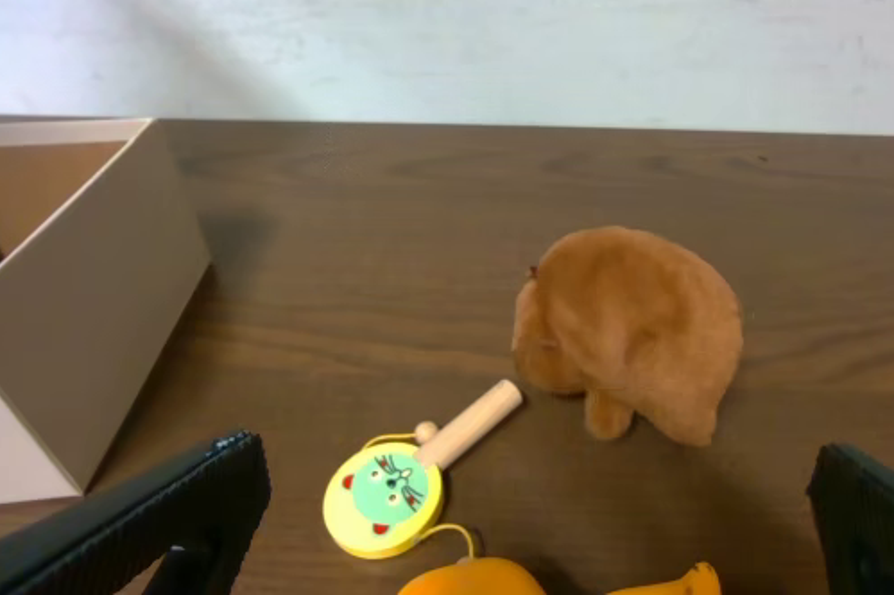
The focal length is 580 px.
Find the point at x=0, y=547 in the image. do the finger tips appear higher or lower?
higher
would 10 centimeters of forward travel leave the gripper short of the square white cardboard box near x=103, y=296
yes
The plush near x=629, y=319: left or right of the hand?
right
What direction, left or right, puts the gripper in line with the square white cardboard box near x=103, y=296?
left
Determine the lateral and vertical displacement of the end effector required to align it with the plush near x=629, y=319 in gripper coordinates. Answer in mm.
right: 39 and down: 50
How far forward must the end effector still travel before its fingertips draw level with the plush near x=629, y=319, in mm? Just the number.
143
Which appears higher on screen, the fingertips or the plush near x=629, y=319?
the plush near x=629, y=319
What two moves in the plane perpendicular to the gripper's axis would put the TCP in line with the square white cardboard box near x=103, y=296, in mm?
left: 202 and down: 52
